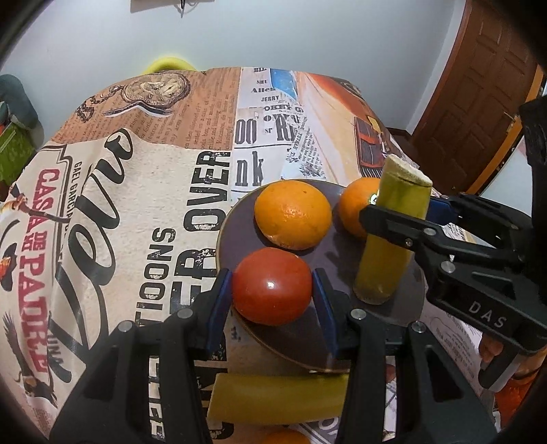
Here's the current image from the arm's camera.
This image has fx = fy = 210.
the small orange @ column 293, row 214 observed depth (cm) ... 15.5
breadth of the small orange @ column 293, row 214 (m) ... 0.060
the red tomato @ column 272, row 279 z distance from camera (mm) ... 103
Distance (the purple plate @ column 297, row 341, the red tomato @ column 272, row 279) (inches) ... 2.2
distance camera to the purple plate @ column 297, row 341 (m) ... 0.121
